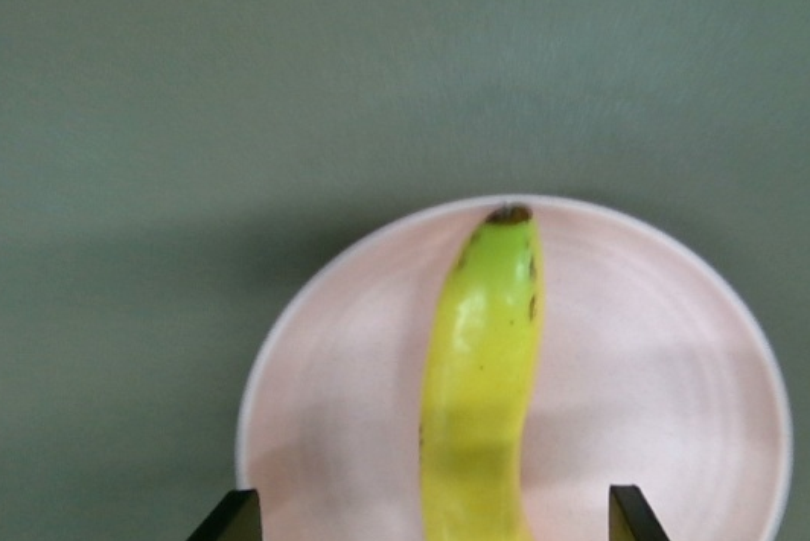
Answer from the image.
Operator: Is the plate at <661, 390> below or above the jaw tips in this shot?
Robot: In the shot, the plate at <661, 390> is above the jaw tips.
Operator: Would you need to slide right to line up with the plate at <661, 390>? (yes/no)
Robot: yes
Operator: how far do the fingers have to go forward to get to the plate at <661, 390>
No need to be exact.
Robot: About 0.06 meters along the axis.
